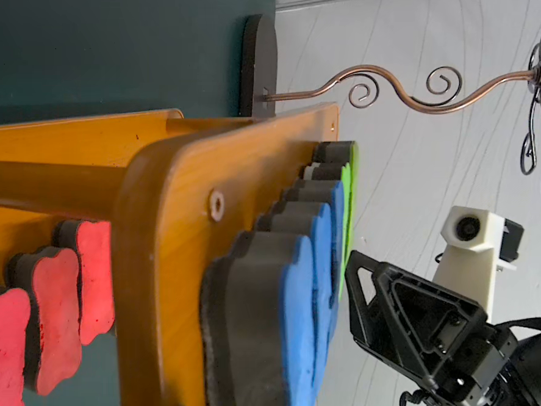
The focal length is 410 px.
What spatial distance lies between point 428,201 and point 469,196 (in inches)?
2.06

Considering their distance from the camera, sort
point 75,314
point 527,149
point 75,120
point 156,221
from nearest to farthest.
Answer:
point 156,221, point 75,314, point 75,120, point 527,149

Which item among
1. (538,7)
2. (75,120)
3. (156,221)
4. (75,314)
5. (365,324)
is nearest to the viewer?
(156,221)

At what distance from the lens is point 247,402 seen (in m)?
0.098

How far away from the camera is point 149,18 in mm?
329

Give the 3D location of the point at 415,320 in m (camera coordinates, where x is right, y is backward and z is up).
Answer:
(0.098, -0.341, -0.080)

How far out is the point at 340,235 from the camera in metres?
0.184

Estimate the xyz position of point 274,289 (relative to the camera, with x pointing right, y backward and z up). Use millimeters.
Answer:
(0, -97, -18)

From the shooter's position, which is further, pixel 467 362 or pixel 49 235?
pixel 467 362

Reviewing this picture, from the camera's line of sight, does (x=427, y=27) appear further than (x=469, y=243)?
Yes

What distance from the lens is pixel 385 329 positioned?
357mm

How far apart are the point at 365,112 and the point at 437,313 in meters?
0.455

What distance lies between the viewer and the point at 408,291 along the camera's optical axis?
0.344m

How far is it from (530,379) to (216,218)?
0.372 meters

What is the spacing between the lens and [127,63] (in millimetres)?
302

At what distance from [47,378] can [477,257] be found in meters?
0.330

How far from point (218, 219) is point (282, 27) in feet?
2.347

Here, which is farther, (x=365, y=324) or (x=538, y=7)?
(x=538, y=7)

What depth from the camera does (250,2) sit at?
1.937ft

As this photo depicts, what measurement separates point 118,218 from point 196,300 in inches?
1.08

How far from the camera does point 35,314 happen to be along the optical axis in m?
0.182

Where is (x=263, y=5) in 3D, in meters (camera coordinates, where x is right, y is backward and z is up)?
(-0.018, -0.650, 0.282)

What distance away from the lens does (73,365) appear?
20.9 cm
